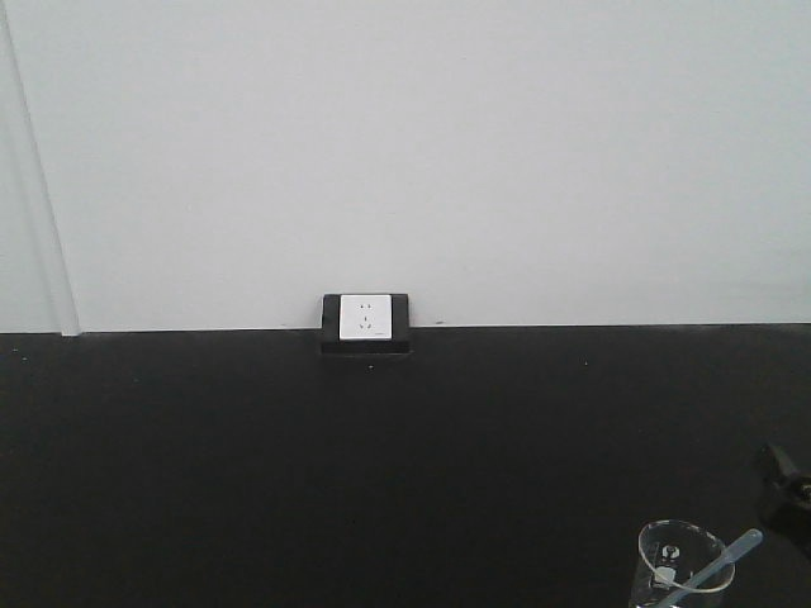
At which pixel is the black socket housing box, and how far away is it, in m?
(369, 323), 1.036 m
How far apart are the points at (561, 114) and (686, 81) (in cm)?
19.3
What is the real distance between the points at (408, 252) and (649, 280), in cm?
43.2
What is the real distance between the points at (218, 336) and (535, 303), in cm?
56.1
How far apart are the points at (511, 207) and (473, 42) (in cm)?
26.1
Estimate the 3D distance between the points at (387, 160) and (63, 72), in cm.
49.0
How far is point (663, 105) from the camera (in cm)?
97.2
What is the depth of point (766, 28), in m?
0.917
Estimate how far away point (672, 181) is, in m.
1.026
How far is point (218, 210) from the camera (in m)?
1.013
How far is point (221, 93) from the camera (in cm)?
94.2
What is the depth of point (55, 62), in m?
0.907
